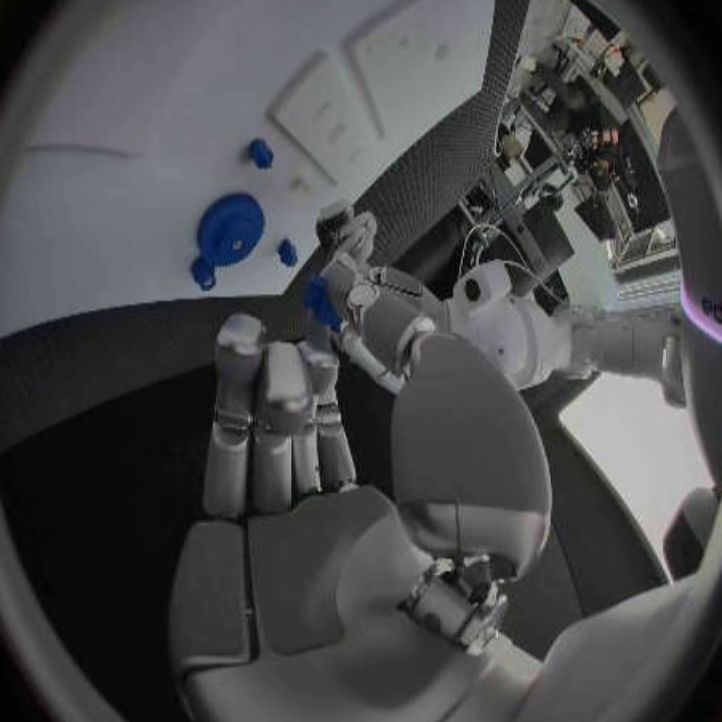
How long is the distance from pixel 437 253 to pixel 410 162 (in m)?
1.15

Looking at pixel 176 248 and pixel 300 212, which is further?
pixel 300 212

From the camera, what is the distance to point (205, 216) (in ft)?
0.41

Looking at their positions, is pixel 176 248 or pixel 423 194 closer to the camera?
pixel 176 248

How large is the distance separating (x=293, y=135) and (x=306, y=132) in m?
0.01

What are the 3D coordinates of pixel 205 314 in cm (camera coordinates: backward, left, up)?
(-22.2, 19.0, 4.6)

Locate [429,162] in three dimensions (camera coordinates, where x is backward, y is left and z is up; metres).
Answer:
(-0.272, -0.108, 0.246)

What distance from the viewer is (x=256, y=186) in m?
0.14

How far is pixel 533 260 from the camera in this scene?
2.759 ft

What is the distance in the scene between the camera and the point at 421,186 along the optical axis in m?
0.33

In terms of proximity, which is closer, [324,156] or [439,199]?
[324,156]

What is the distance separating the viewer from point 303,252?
0.894ft

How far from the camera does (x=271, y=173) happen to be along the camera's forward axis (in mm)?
141

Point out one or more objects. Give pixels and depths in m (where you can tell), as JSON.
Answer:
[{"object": "round blue disc", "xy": [231, 228], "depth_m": 0.136}, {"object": "board", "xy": [324, 112]}]

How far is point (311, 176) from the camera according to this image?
17.3 cm

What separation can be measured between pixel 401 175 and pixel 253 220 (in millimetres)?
220

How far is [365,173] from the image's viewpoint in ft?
0.71

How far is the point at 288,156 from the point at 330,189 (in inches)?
2.90
